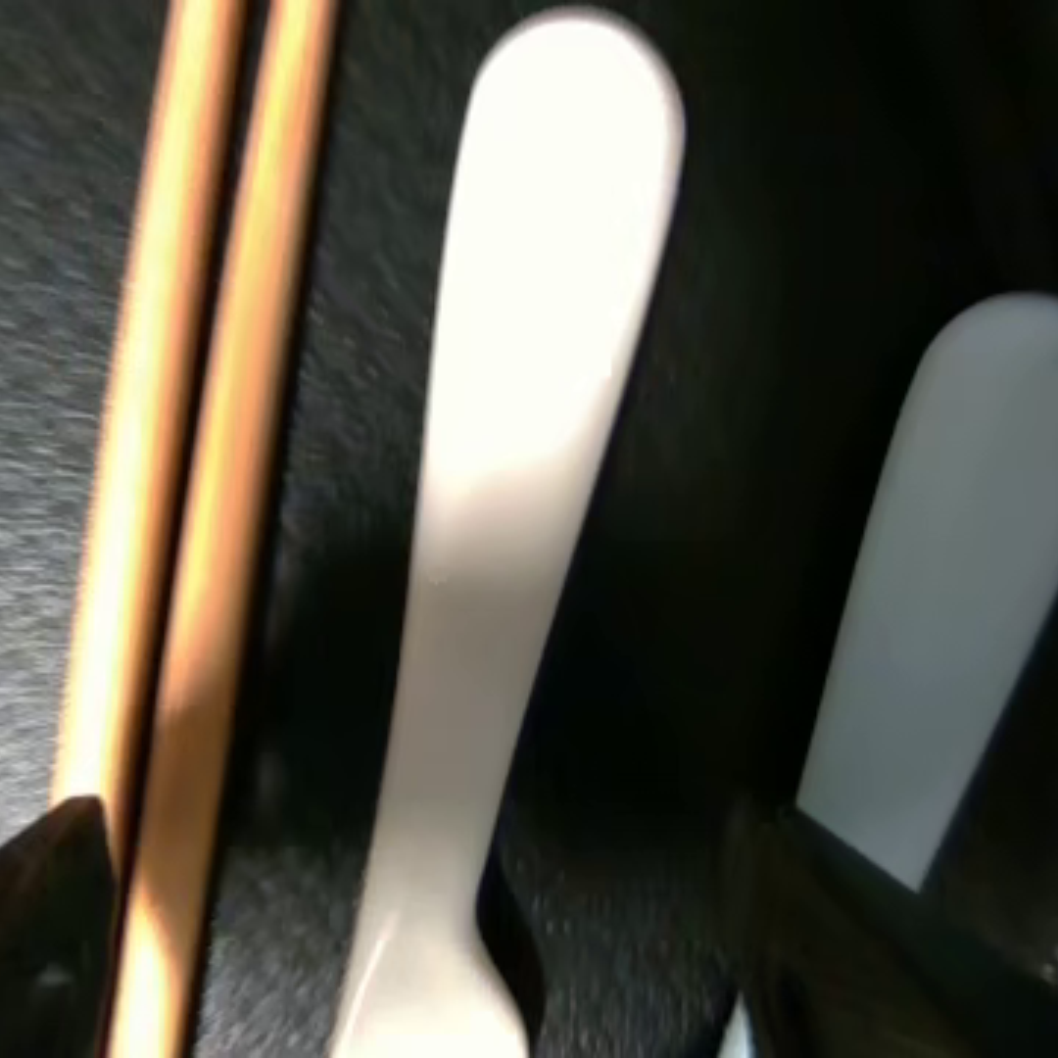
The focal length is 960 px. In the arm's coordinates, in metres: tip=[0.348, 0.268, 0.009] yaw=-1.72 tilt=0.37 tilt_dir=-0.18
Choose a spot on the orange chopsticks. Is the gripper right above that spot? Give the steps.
Orange chopsticks: at (204, 442)
Spot straight below the gripper: (412, 834)
Gap right in the picture: about -0.023 m
Gap up in the picture: about 0.043 m
Picture right, in the arm's axes = (cos(yaw), sin(yaw)) = (cos(-1.72), sin(-1.72)) = (-0.149, -0.989)
Picture up, in the arm's axes = (-sin(yaw), cos(yaw)) = (0.989, -0.149)
Move = gap right * picture right + gap up * picture up = -0.023 * (-0.149, -0.989) + 0.043 * (0.989, -0.149) = (0.046, 0.016) m
New position = tip + move = (0.348, 0.268) + (0.046, 0.016) = (0.394, 0.284) m
Length of the move = sqrt(0.046^2 + 0.016^2) = 0.049 m
Lined up (within 0.02 m)? 0.049 >= 0.02, so no
